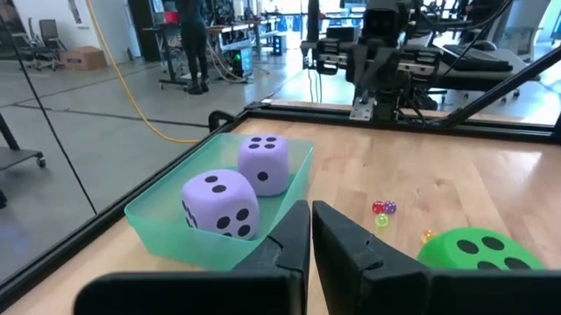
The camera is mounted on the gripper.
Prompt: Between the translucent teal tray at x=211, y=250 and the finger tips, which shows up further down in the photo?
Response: the translucent teal tray at x=211, y=250

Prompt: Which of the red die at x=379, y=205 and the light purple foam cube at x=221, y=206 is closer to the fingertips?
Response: light purple foam cube

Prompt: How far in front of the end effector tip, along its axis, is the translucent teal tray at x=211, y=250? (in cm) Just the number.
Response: 16.3

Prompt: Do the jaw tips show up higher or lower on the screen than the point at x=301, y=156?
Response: lower

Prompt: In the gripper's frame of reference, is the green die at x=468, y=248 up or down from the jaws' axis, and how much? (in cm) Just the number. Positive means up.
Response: -10.4

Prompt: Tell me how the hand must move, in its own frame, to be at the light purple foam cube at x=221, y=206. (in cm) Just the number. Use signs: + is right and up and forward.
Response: -8.2, -10.6, 19.4

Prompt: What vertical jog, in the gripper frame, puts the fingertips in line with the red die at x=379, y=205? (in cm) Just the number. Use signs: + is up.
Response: -15.3

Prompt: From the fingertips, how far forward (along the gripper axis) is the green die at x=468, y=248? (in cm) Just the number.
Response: 11.3

